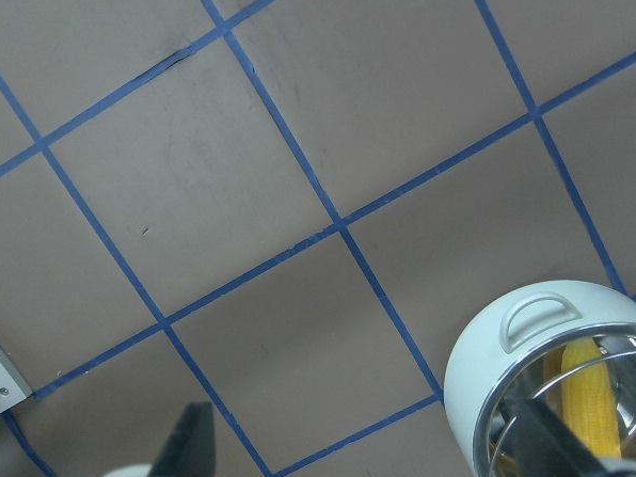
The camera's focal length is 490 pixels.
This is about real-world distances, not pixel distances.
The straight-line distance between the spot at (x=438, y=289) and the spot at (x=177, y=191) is 0.31 metres.
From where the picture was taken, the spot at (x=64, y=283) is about 0.58 metres away.
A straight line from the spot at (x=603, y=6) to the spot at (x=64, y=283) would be 0.66 metres long.
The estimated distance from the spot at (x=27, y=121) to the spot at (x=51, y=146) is 0.04 metres.
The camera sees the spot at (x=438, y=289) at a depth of 0.56 metres.
